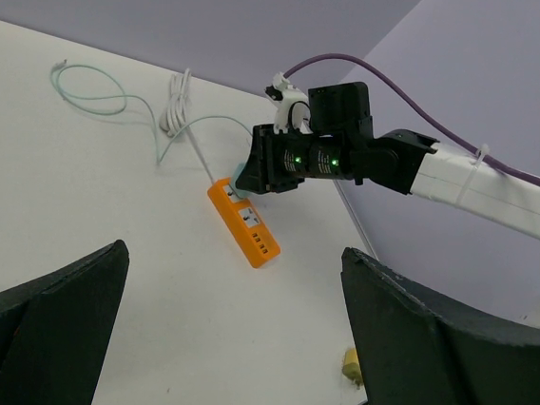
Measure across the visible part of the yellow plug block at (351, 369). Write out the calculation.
Physical size ~ 4.9 cm
Endpoints: (347, 351), (354, 382)
Apparent size = sqrt((354 - 347)**2 + (382 - 351)**2) = 32 px
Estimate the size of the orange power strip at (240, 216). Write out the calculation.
Physical size ~ 15.4 cm
Endpoints: (218, 180), (267, 259)
Apparent size = sqrt((267 - 218)**2 + (259 - 180)**2) = 93 px
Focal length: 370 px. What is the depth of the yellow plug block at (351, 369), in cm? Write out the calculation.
Depth = focal length * physical size / apparent size = 370 * 4.9 / 32 = 56.7 cm
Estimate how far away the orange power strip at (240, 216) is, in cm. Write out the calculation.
Depth = focal length * physical size / apparent size = 370 * 15.4 / 93 = 61.3 cm
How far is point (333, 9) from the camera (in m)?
0.769
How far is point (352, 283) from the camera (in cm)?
13.3
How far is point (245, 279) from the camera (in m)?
0.591
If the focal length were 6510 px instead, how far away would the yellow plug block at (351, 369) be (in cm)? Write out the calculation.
Depth = focal length * physical size / apparent size = 6510 * 4.9 / 32 = 996.8 cm
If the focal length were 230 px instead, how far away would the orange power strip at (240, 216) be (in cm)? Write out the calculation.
Depth = focal length * physical size / apparent size = 230 * 15.4 / 93 = 38.1 cm
